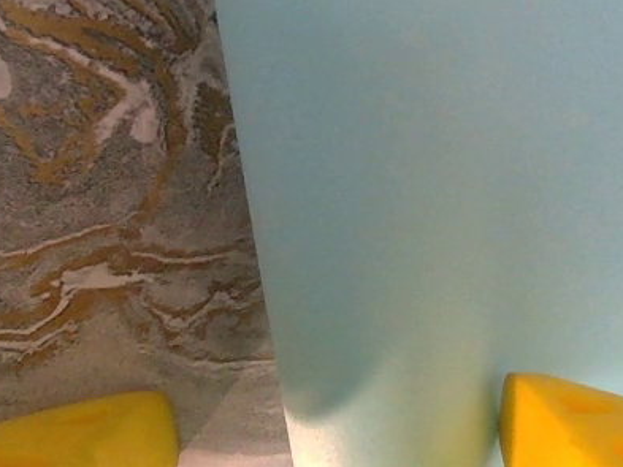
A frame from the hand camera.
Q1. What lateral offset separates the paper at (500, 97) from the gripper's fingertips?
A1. 25 mm to the right

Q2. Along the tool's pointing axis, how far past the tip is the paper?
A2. 16 mm

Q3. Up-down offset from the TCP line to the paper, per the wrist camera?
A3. 44 mm up

